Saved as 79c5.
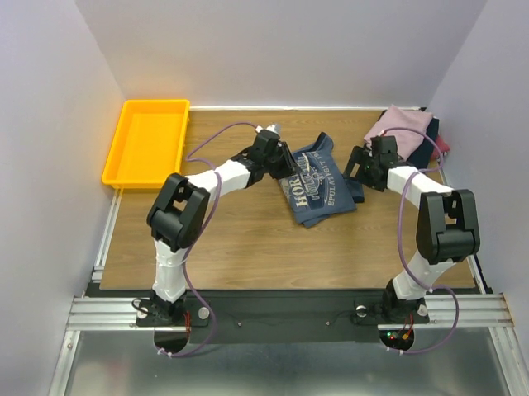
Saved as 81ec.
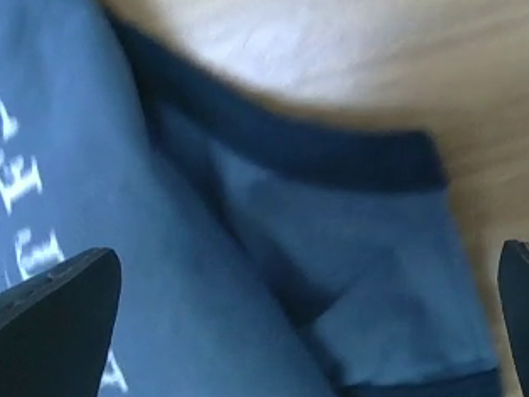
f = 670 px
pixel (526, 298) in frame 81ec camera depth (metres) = 0.127
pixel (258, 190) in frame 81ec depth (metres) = 0.187
